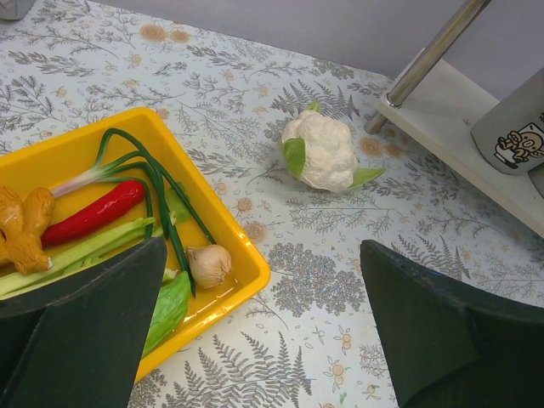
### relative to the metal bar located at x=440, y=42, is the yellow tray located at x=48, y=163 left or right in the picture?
Left

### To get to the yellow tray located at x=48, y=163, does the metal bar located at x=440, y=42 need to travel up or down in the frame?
Down

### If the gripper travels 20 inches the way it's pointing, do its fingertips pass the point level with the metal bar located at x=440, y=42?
Yep

